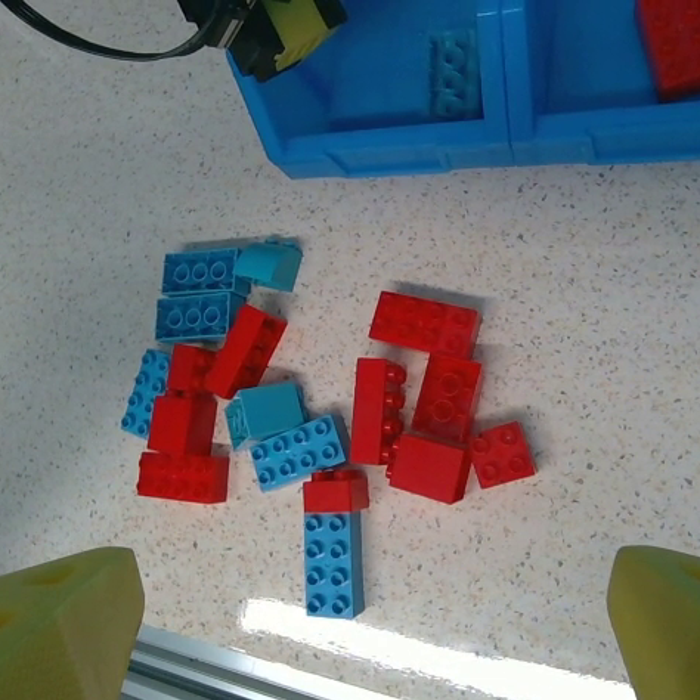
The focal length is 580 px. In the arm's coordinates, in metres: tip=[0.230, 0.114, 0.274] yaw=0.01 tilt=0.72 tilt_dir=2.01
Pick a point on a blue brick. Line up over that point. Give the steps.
Blue brick: at (331, 535)
Where the gripper would land: (529, 497)
Error right in the picture ≈ -0.118 m
Error up in the picture ≈ -0.023 m
Picture right, in the arm's axes = (cos(yaw), sin(yaw)) = (cos(0.01), sin(0.01)) = (1.000, 0.010)
Picture up, in the arm's axes = (-sin(yaw), cos(yaw)) = (-0.010, 1.000)
Move = error right · picture right + error up · picture up = -0.118 · (1.000, 0.010) + (-0.023) · (-0.010, 1.000) = (-0.118, -0.024) m
Goal = tip + move = (0.230, 0.114) + (-0.118, -0.024) = (0.112, 0.090) m
Distance to move = √((-0.118)² + (-0.024)²) = 0.120 m
Lined up before the move (within 0.02 m)? 0.120 ≥ 0.02, so no
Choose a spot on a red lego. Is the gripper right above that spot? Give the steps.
Red lego: at (414, 324)
Where the gripper would land: (529, 497)
Error right in the picture ≈ -0.061 m
Error up in the picture ≈ 0.105 m
Picture right, in the arm's axes = (cos(yaw), sin(yaw)) = (cos(0.01), sin(0.01)) = (1.000, 0.010)
Picture up, in the arm's axes = (-sin(yaw), cos(yaw)) = (-0.010, 1.000)
Move = error right · picture right + error up · picture up = -0.061 · (1.000, 0.010) + 0.105 · (-0.010, 1.000) = (-0.062, 0.104) m
Goal = tip + move = (0.230, 0.114) + (-0.062, 0.104) = (0.168, 0.218) m
Distance to move = √((-0.062)² + 0.104²) = 0.121 m
Lined up (within 0.02 m)? 0.121 ≥ 0.02, so no
